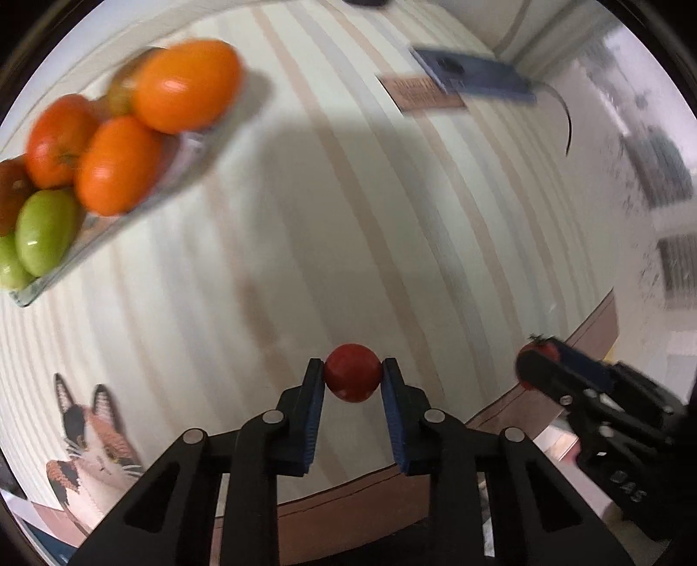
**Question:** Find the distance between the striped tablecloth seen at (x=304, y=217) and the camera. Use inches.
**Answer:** 6.0 in

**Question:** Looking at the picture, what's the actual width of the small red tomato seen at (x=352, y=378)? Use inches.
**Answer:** 1.0 in

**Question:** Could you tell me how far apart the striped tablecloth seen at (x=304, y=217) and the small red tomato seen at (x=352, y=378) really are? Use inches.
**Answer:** 3.8 in

